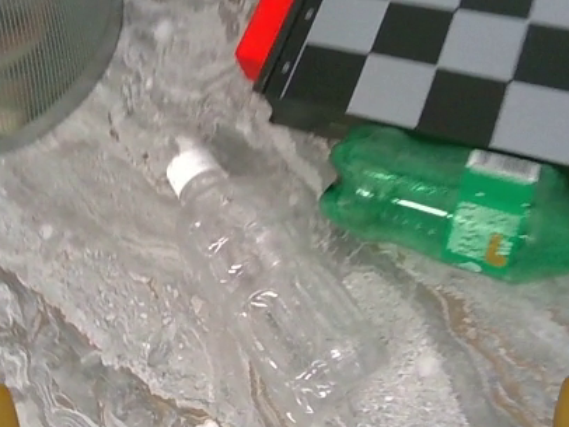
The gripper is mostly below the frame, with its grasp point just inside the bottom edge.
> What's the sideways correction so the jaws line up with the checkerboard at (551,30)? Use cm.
14.8 centimetres to the right
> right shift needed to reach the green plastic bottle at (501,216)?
yes
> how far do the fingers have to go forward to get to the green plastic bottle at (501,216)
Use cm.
~15.2 centimetres
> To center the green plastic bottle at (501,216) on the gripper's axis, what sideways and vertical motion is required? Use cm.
10.0 centimetres to the right; 4.1 centimetres down
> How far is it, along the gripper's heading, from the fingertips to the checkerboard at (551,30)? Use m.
~0.238 metres
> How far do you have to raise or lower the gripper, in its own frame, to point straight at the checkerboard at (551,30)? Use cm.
2.9 centimetres up
